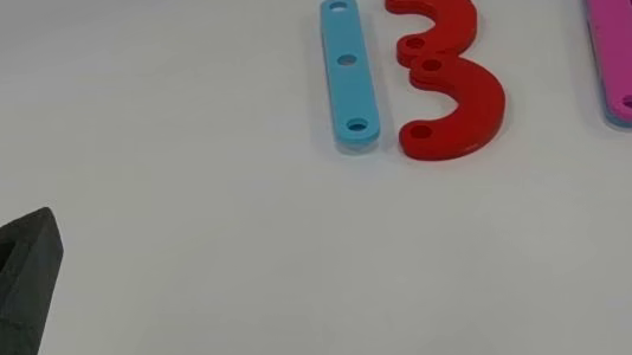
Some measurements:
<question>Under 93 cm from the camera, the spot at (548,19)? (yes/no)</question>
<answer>yes</answer>
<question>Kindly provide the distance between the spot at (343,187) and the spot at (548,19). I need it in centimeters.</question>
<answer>about 15.7 cm</answer>
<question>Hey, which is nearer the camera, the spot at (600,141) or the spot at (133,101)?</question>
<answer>the spot at (600,141)</answer>
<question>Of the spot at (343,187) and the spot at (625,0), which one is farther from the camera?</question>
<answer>the spot at (625,0)</answer>
